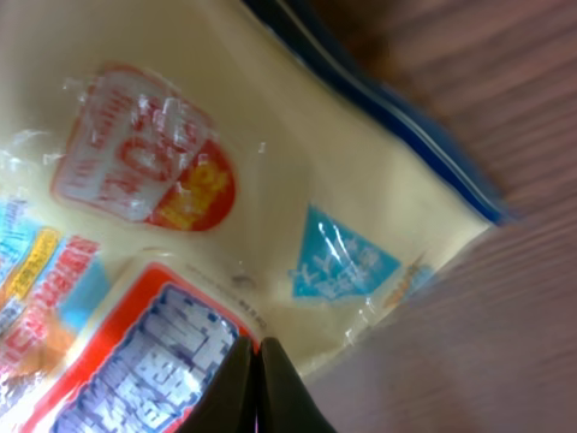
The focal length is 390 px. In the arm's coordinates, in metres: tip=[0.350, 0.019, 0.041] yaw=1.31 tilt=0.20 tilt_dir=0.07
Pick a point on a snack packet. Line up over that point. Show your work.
Snack packet: pixel (208, 194)
Going straight down, the gripper lands at: (247, 248)
Error right in the picture ≈ -0.011 m
Error up in the picture ≈ 0.020 m
Picture right, in the arm's axes = (cos(yaw), sin(yaw)) = (cos(1.31), sin(1.31)) = (0.258, 0.966)
Picture up, in the arm's axes = (-sin(yaw), cos(yaw)) = (-0.966, 0.258)
Move = error right × picture right + error up × picture up = -0.011 × (0.258, 0.966) + 0.020 × (-0.966, 0.258) = (-0.022, -0.005) m
New position = tip + move = (0.350, 0.019) + (-0.022, -0.005) = (0.328, 0.014) m
Length of the move = √((-0.022)² + (-0.005)²) = 0.023 m
Lined up to begin with (within 0.02 m)? 0.023 ≥ 0.02, so no
